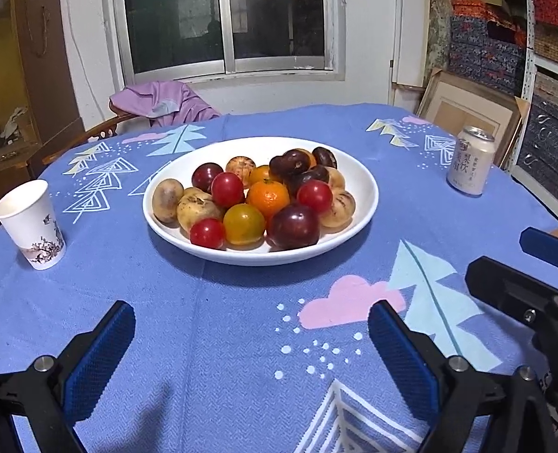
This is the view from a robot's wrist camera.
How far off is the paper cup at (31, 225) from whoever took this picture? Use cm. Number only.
20.6
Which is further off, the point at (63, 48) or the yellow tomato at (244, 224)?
point at (63, 48)
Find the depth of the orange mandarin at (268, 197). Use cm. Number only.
26.9
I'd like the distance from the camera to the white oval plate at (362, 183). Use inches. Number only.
12.6
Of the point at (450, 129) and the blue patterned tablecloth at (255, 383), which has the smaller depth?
blue patterned tablecloth at (255, 383)
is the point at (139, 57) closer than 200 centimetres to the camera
Yes
